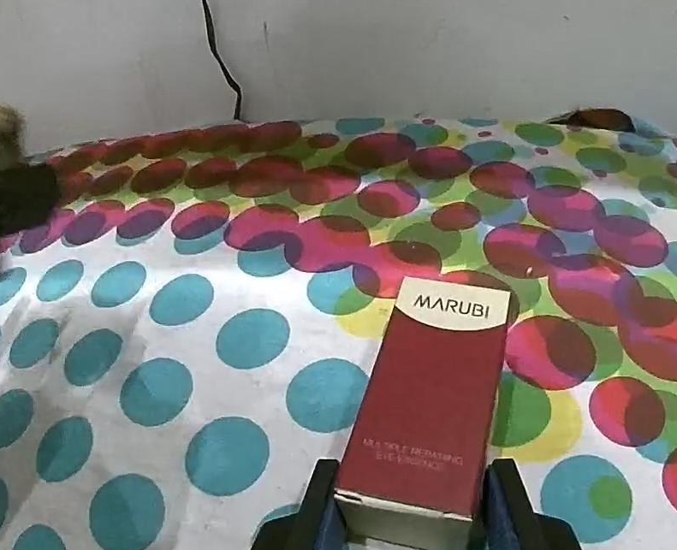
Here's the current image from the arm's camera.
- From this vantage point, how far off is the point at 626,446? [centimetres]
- 12cm.
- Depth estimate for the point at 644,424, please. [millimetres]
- Looks like 126mm.
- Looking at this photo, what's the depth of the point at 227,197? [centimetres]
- I'd estimate 23cm.
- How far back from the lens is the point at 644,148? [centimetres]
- The camera is 23cm from the point at 644,148.
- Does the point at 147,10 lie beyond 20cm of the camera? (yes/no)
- yes
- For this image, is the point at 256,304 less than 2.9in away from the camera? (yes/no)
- no
